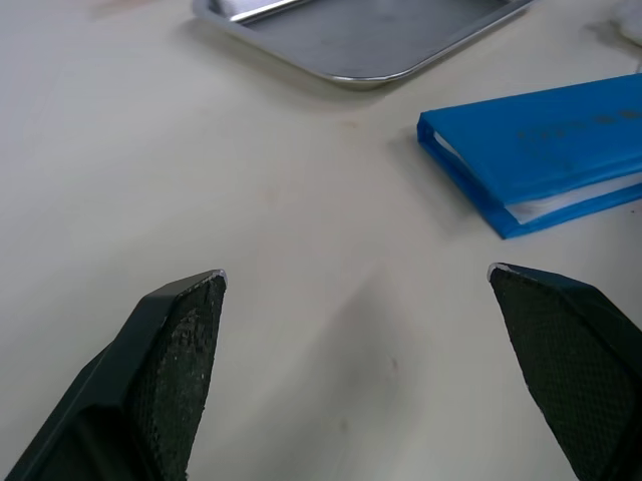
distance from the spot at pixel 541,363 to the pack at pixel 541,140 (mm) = 160
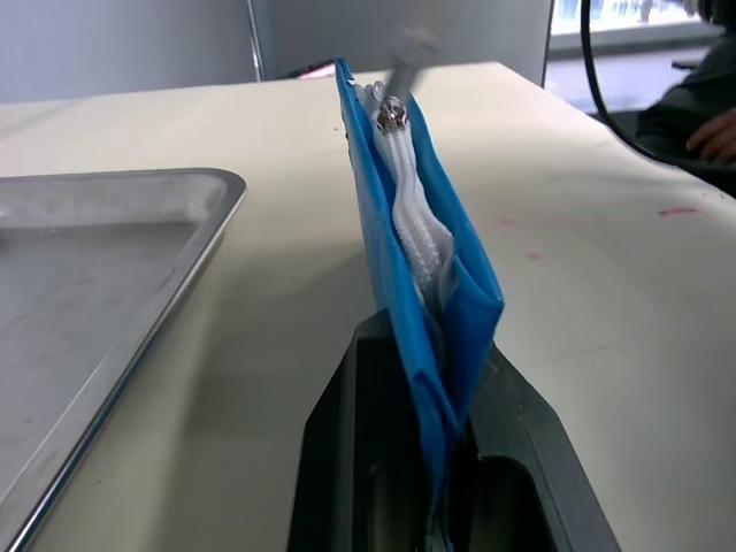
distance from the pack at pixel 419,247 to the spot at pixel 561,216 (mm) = 192
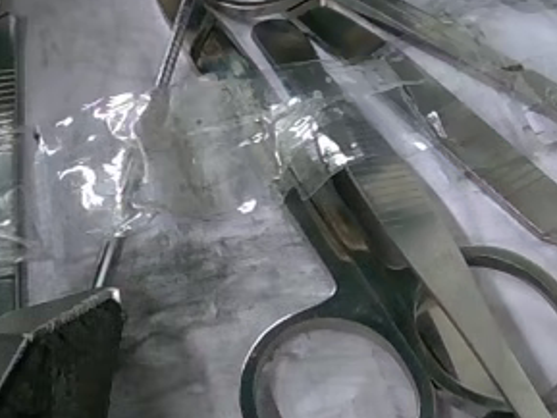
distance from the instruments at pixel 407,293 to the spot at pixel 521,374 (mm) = 19
